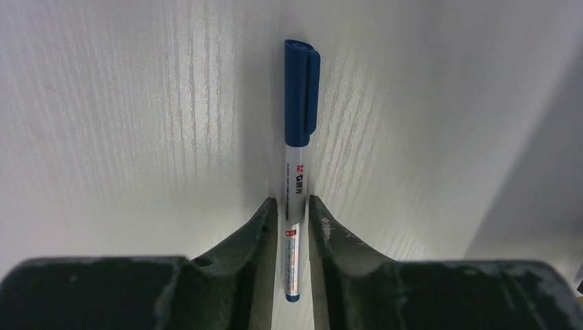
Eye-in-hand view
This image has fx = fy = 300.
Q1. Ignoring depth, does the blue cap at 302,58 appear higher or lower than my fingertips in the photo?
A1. higher

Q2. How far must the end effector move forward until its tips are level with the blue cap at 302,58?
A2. 0.8 inches

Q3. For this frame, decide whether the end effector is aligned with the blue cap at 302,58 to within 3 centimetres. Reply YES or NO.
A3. NO

